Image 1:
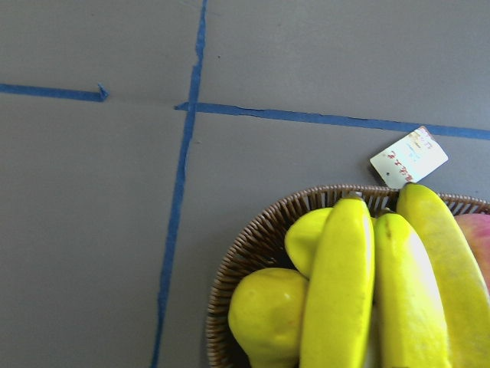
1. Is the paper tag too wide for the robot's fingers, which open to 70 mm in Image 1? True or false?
False
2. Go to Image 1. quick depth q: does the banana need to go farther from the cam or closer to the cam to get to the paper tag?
Farther
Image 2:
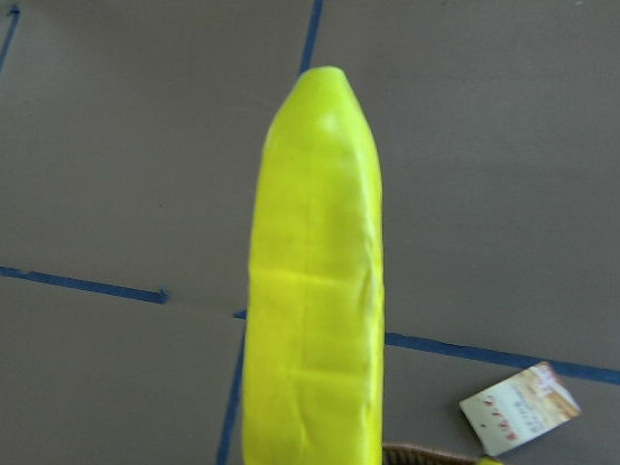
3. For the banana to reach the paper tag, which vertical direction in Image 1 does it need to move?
Up
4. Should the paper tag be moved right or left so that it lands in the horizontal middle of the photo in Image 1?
Left
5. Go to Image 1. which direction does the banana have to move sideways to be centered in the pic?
Left
